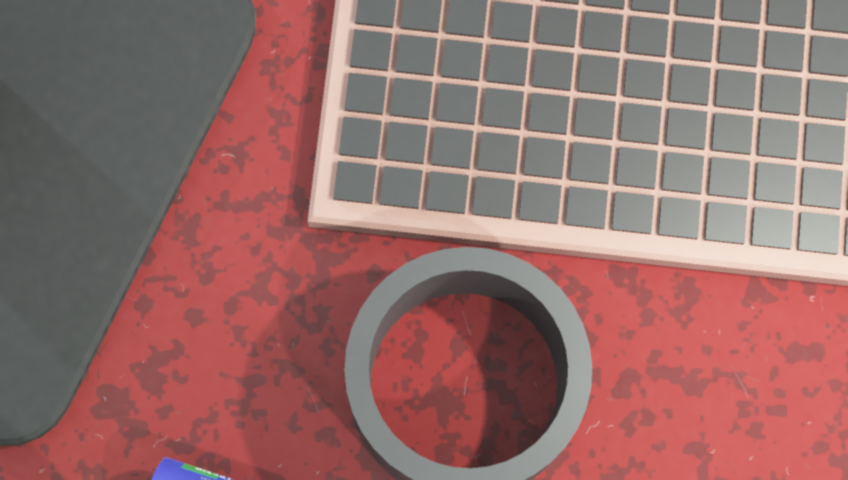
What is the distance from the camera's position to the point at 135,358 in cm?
71.2

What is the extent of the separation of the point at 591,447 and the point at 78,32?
274 mm

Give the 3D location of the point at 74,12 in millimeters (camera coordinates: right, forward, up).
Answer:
(-147, 733, 95)

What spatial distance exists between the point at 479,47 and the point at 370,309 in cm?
12.8

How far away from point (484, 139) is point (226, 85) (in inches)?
4.34

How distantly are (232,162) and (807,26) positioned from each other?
24.7 centimetres

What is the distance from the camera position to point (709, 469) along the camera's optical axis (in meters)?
0.705

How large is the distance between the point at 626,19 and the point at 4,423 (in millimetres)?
303

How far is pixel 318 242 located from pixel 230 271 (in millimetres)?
38

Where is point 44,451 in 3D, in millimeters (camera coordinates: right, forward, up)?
(-153, 703, -85)

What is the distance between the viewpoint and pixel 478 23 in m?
0.727

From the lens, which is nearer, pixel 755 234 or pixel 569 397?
pixel 569 397

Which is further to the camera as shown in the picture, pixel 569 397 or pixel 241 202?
pixel 241 202

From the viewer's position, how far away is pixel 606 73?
2.372ft

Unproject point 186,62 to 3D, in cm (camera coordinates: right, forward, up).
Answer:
(-9.9, 72.9, 7.4)

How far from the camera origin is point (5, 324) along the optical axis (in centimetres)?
70.4

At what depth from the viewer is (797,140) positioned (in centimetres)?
71.8

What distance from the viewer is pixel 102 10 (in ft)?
2.406

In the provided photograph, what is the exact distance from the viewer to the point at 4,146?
720 millimetres

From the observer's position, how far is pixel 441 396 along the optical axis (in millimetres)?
710
